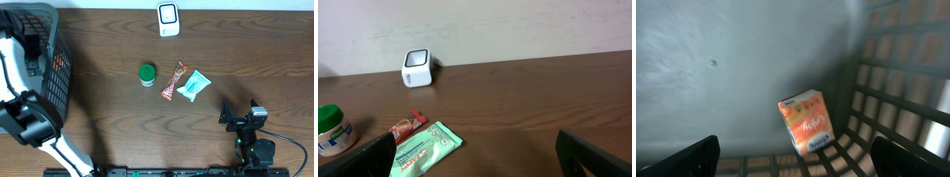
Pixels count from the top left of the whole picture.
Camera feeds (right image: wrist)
In this image, the depth of the small orange-and-white carton at (807, 122) is roughly 18.5 centimeters.
The small orange-and-white carton at (807, 122) measures 5.2 centimeters across.
